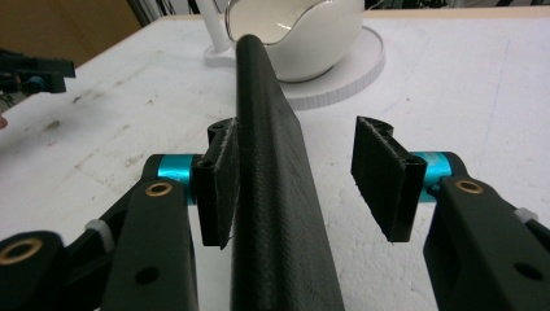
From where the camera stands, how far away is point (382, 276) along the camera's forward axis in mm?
157

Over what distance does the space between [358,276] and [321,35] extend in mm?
186

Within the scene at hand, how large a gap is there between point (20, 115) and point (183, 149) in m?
0.383

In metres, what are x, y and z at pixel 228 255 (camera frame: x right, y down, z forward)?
(-0.031, 0.068, 0.190)

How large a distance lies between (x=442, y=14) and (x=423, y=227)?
0.996 feet

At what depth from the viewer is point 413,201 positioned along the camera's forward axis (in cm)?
8.1

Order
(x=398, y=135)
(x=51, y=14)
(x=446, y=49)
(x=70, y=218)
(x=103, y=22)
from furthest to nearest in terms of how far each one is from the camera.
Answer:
(x=103, y=22) > (x=51, y=14) > (x=446, y=49) > (x=70, y=218) > (x=398, y=135)

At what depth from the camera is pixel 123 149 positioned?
31.3 centimetres

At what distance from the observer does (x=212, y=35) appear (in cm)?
38.9

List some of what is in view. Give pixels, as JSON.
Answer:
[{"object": "black case", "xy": [273, 161]}]

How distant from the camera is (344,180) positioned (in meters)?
0.209

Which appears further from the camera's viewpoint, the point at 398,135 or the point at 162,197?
the point at 398,135

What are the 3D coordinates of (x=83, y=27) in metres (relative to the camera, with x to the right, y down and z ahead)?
(-1.132, -0.755, 1.656)

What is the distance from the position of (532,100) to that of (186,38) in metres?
0.510

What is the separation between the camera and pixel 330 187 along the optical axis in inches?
8.18

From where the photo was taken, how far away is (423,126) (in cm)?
22.6

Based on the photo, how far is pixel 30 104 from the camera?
489mm

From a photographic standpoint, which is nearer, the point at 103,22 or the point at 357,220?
the point at 357,220
